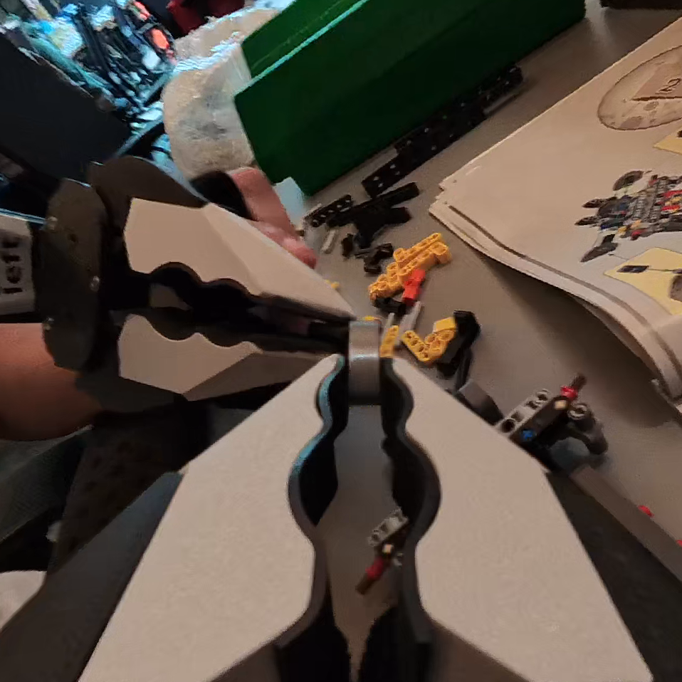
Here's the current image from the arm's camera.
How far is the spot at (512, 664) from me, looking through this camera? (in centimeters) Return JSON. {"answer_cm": 6.0}
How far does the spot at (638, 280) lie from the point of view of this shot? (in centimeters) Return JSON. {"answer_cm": 22.0}
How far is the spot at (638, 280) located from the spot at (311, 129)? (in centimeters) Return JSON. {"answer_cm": 34.9}
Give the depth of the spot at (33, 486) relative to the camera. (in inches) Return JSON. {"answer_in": 19.1}
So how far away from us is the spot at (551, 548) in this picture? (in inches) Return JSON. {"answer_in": 3.0}
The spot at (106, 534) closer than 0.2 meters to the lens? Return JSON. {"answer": true}
